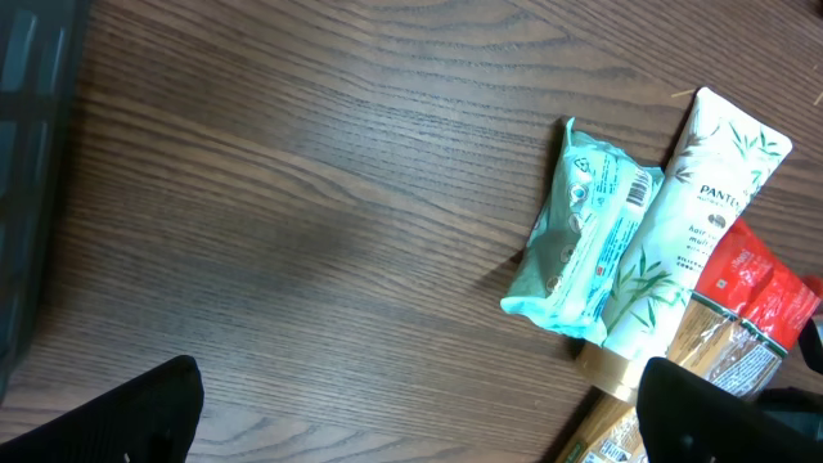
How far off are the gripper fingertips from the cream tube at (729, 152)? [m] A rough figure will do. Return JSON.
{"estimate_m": 0.29}
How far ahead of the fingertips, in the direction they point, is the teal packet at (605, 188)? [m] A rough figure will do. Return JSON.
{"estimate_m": 0.16}
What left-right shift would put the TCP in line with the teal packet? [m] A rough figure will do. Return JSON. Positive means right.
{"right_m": 0.11}
